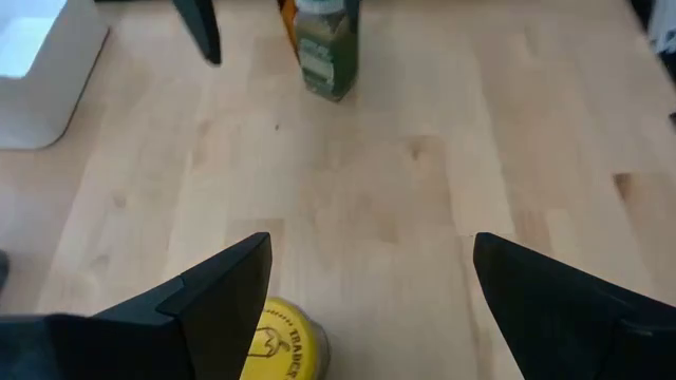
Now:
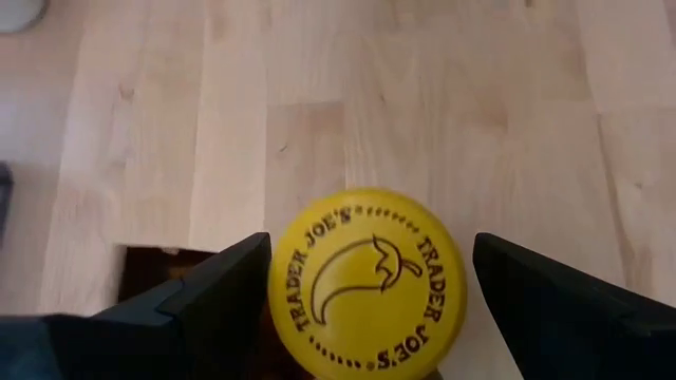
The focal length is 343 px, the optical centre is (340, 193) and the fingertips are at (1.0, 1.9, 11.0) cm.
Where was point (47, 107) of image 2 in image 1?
[51, 209]
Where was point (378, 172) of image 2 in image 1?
[305, 273]
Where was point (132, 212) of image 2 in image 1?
[109, 296]
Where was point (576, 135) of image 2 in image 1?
[443, 251]
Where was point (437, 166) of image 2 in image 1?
[347, 270]
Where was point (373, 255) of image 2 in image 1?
[264, 337]
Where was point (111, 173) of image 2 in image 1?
[96, 264]
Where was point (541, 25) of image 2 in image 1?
[424, 174]
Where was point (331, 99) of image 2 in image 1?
[276, 217]
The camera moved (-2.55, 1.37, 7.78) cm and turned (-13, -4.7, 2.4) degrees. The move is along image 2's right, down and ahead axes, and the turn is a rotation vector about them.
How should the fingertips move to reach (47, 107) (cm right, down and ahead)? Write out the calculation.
Same point in image 1: (51, 209)
Lens distortion: small
With the camera's turn undone = (51, 209) rotated by (13, 4.7, -2.4) degrees = (93, 143)
Shift in x = 93 − 47 = 46 px
Pixels from centre = 93 − 340 = -247 px
Depth = (focal length × move right − pixels from centre × move ahead) / shift = (343 × (-2.55) − (-247) × 7.78) / 46 = (-874.65 − (-1921.66)) / 46 = 1047.01 / 46 = 22.8 cm
Right of the camera ≈ -19.8 cm
Down from the camera ≈ -5.9 cm
Offset = (right, down, depth) − fingertips = (-19.8, -5.9, 22.8) − (1.0, 1.9, 11.0) = (-20.8, -7.8, 11.8) cm
Would the fingertips close on that exact spot? no
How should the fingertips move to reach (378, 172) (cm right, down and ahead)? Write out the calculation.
Same point in image 1: (305, 273)
Lens distortion: small
With the camera's turn undone = (305, 273) rotated by (13, 4.7, -2.4) degrees = (336, 194)
Shift in x = 336 − 378 = -42 px
Pixels from centre = 336 − 340 = -4 px
Depth = (focal length × move right − pixels from centre × move ahead) / shift = (343 × (-2.55) − (-4) × 7.78) / (-42) = (-874.65 − (-31.12)) / (-42) = -843.53 / (-42) = 20.1 cm
Right of the camera = (x − centre x) × depth / focal length = (378 − 340) × 20.1 / 343 = 2.2 cm
Down from the camera = (y − centre y) × depth / focal length = (172 − 193) × 20.1 / 343 = -1.2 cm
Offset = (right, down, depth) − fingertips = (2.2, -1.2, 20.1) − (1.0, 1.9, 11.0) = (1.2, -3.1, 9.1) cm
Would the fingertips close on that exact spot? no
